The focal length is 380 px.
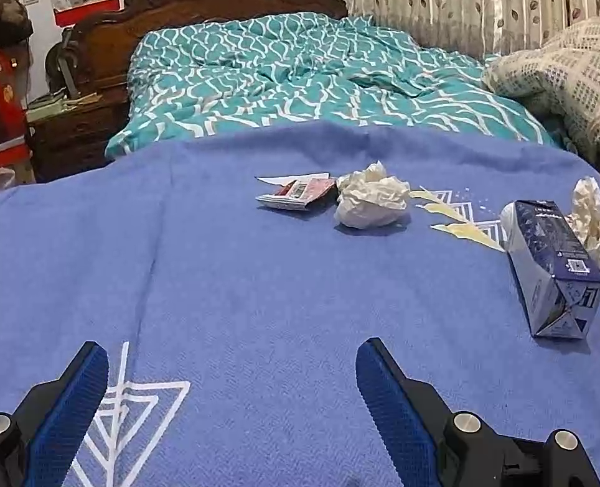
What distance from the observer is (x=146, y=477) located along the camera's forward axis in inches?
5.24

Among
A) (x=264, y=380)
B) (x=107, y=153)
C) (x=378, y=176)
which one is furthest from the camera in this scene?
(x=107, y=153)

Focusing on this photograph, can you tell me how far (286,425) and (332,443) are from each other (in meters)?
0.02

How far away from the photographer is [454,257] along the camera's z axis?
29.3cm

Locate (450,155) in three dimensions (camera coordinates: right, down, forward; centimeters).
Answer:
(21.6, -12.2, 50.3)

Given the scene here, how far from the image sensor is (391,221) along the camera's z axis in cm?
32.9

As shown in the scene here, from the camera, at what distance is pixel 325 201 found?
37.9cm

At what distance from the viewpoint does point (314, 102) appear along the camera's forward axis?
0.86m

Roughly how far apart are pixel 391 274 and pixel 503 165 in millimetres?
340

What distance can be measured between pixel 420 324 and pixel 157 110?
715mm

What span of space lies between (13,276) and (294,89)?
918mm

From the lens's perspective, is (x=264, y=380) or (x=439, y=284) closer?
(x=264, y=380)

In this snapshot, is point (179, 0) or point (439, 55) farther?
point (179, 0)

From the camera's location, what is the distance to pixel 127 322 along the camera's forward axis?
8.51 inches

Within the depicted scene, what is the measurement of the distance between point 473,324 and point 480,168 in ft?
1.09

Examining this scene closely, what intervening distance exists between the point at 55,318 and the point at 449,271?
0.28 metres

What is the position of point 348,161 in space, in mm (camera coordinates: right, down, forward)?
(64, -106, 488)

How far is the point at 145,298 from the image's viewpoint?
23.8 cm

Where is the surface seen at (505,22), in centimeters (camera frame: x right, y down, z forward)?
(91.9, -92.5, 126.1)

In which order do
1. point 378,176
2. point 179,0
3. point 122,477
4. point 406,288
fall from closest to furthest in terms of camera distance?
point 122,477 → point 406,288 → point 378,176 → point 179,0

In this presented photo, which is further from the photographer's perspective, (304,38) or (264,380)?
(304,38)

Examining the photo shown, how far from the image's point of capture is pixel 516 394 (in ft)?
0.58

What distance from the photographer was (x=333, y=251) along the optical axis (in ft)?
0.98
